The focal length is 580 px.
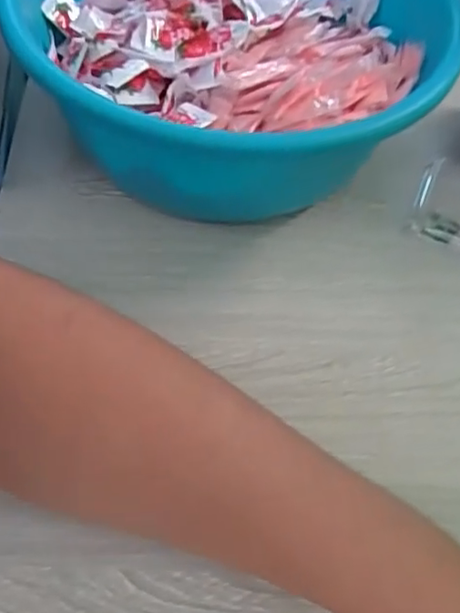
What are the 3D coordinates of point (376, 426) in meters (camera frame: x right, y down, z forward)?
(0.082, 0.068, 0.326)

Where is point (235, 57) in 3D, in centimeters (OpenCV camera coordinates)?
(0.2, -15.5, 38.3)

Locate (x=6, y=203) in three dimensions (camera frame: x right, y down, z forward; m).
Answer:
(-0.151, -0.069, 0.391)

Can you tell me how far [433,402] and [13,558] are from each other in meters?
0.242

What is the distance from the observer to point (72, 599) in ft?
0.836

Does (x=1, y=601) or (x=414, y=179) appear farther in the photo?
(x=414, y=179)

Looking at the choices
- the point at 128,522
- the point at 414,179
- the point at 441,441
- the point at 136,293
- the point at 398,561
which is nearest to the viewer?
the point at 398,561

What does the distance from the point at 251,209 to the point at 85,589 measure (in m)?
0.240

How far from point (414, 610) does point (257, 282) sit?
21.7 centimetres

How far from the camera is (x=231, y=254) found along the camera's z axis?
1.245 feet

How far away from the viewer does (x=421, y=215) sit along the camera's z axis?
0.409m

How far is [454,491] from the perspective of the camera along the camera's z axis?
1.015 feet

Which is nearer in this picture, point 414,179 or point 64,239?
point 64,239

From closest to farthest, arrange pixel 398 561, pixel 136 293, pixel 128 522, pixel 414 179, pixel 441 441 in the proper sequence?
pixel 398 561, pixel 128 522, pixel 441 441, pixel 136 293, pixel 414 179

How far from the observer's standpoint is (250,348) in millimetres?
344

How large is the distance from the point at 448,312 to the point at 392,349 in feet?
0.156

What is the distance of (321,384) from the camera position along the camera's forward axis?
336 millimetres

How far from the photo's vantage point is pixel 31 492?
0.835 feet

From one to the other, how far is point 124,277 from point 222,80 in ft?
0.437

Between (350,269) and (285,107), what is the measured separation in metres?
0.106

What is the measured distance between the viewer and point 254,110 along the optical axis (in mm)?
355

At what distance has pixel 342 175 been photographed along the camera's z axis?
0.364 meters

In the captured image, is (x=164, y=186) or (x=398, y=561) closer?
(x=398, y=561)
